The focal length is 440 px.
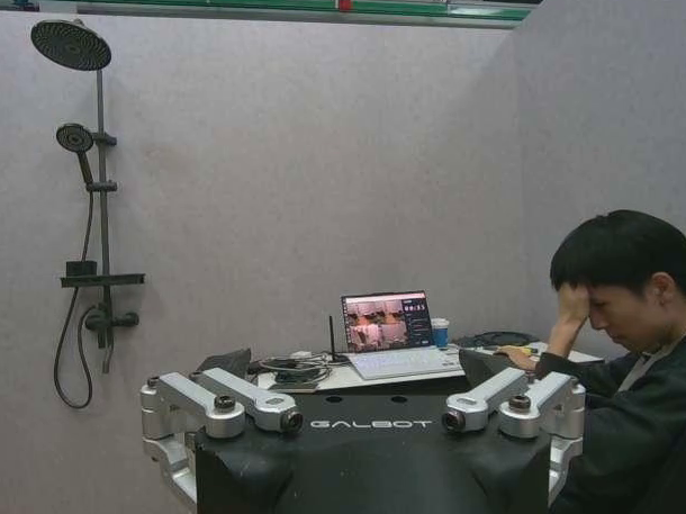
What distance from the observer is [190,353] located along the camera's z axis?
179.7 centimetres

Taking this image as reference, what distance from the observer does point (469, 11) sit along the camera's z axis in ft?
12.851

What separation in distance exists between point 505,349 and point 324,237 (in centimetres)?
84.8

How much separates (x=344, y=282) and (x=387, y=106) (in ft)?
2.677

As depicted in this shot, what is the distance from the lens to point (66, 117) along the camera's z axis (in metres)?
1.721

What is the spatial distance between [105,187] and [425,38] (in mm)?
1534

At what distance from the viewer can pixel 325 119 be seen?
1927mm

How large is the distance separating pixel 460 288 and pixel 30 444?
1.876 m

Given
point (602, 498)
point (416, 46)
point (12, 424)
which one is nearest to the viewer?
point (602, 498)

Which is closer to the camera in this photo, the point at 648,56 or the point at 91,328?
the point at 648,56

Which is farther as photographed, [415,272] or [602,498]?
[415,272]

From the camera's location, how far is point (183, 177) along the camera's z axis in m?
1.812

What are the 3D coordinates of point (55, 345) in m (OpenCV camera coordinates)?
(-1.134, 0.351, 1.703)

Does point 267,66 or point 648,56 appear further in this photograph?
point 267,66

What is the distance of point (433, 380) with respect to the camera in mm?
1444

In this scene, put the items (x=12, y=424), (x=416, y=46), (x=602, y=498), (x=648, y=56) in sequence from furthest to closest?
(x=416, y=46) > (x=12, y=424) > (x=648, y=56) > (x=602, y=498)

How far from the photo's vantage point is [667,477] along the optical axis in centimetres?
69.8

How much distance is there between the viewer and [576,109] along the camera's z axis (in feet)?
5.615

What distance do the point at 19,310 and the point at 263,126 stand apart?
1220 millimetres

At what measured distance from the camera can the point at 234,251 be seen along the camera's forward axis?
1.841 meters

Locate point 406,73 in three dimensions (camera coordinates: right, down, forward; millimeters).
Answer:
(288, -835, 2001)

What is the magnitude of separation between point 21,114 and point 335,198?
129.8 cm

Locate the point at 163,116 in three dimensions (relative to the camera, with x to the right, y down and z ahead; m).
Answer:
(-0.745, -0.585, 1.804)
